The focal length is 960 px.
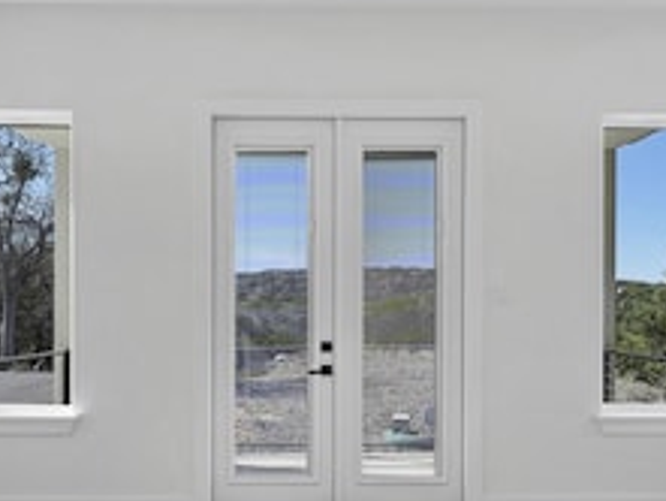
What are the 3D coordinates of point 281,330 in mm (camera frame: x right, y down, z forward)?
(-271, 426, 5099)

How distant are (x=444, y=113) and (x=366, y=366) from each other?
1395 millimetres

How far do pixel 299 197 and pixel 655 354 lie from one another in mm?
2090

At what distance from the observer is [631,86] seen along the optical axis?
5.04 meters

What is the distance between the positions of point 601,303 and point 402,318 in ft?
3.42

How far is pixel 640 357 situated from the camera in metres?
5.15

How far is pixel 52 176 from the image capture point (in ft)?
17.1

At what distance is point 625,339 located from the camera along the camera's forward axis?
5164 mm

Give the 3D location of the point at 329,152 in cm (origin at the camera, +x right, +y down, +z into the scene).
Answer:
(-1, -52, 509)

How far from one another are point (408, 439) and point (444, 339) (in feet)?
1.85

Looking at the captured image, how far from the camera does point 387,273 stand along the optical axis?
510 centimetres

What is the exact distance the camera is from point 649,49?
504 cm

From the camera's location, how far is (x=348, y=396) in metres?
5.07

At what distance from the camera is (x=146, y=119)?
16.4 feet

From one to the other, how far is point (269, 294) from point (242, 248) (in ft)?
0.92

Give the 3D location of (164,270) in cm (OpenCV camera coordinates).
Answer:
(-87, 10, 498)

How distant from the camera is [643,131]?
205 inches

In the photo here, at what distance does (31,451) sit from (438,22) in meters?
3.07
